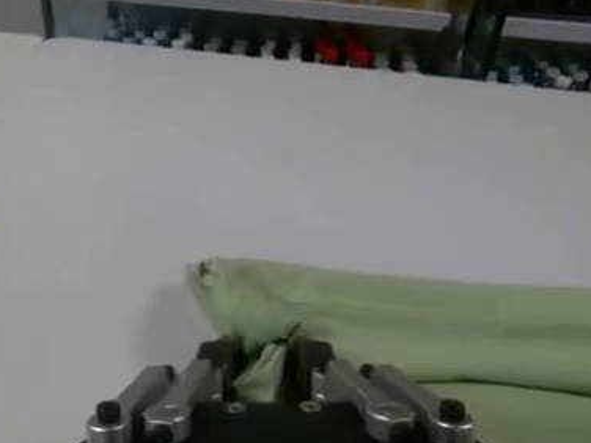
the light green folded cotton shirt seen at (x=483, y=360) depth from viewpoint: 26cm
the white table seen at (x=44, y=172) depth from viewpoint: 34cm
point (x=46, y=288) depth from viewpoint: 26cm
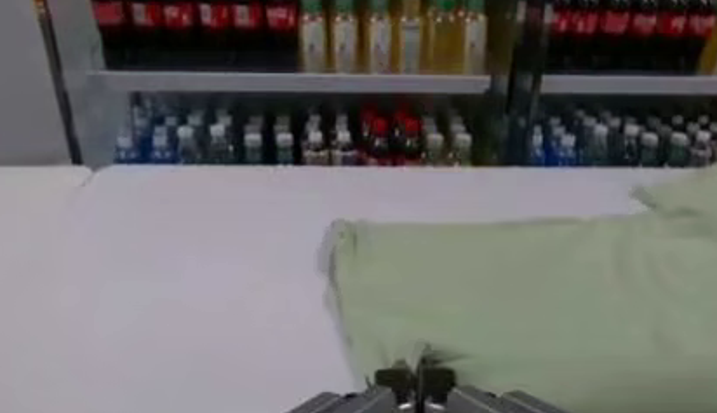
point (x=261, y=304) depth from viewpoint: 42cm
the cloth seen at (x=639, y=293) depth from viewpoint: 44cm
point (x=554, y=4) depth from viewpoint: 130cm
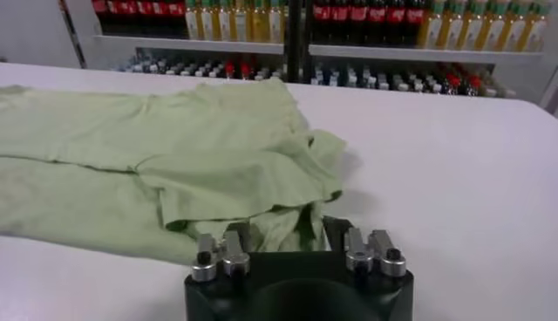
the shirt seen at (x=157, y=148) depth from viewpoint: 37cm
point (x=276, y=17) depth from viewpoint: 118cm
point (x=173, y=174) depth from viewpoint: 30cm
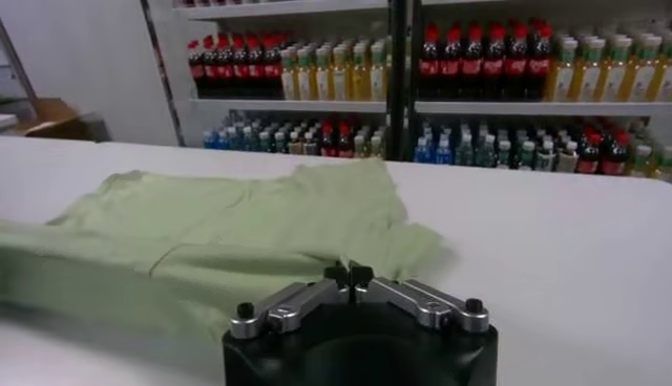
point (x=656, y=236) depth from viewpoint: 43cm
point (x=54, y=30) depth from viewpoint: 234cm
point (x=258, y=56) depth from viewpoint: 140cm
